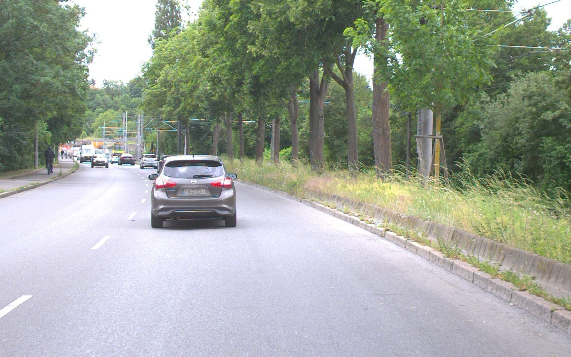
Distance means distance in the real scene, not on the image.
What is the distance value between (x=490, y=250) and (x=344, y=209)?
13590mm

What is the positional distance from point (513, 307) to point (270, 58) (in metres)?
31.6

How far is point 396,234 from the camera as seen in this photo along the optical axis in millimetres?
20186

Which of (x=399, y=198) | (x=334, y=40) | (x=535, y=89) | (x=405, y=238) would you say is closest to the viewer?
(x=405, y=238)

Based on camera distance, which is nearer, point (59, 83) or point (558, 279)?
point (558, 279)

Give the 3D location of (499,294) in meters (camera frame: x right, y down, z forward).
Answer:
(2.32, 1.25, 12.29)

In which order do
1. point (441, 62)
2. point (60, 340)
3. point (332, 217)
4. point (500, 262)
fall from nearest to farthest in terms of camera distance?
point (60, 340) < point (500, 262) < point (332, 217) < point (441, 62)

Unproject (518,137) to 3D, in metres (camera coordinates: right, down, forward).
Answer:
(12.82, -2.24, 61.98)

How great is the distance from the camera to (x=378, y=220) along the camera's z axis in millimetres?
23743

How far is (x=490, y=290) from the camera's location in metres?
12.6

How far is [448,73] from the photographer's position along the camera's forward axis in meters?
28.6

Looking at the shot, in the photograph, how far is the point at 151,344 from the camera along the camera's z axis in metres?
9.08

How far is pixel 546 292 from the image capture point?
11203mm

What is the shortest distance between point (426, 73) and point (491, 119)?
3938 cm

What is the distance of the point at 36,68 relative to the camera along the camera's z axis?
63721 millimetres

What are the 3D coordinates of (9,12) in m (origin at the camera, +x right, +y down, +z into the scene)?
(-15.39, -9.15, 62.45)

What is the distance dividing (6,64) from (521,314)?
57.9 m

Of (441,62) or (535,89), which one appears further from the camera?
(535,89)

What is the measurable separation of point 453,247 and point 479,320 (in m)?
4.65

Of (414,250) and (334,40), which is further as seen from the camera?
(334,40)

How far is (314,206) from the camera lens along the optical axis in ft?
105

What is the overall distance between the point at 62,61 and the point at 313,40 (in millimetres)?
35402

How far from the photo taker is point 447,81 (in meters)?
28.8
